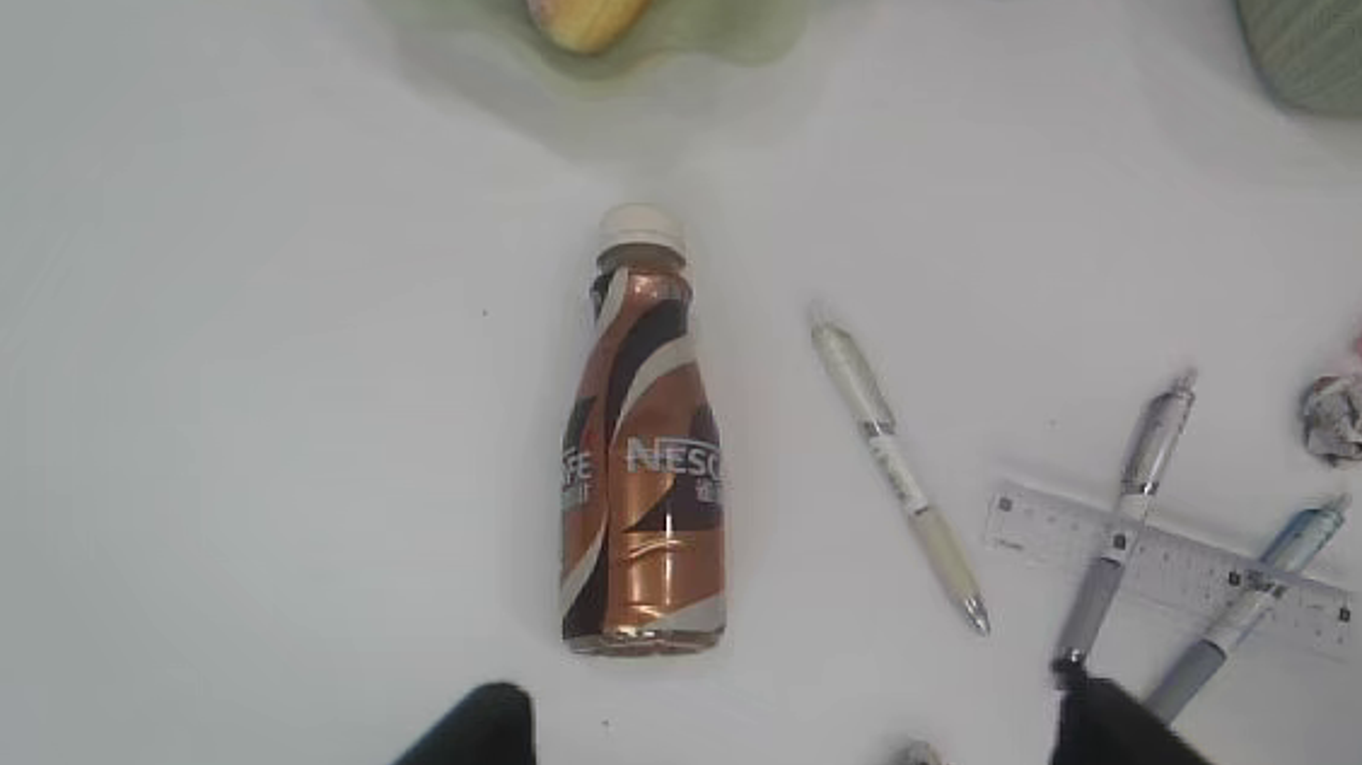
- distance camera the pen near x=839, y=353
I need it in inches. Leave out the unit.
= 18.6
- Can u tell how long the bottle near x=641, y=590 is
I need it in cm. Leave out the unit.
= 16.4
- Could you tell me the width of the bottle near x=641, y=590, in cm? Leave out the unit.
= 5.2
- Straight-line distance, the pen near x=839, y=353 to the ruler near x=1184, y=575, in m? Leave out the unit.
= 0.168
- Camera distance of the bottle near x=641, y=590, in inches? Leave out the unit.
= 15.4
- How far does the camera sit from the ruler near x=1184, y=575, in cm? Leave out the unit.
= 48.7
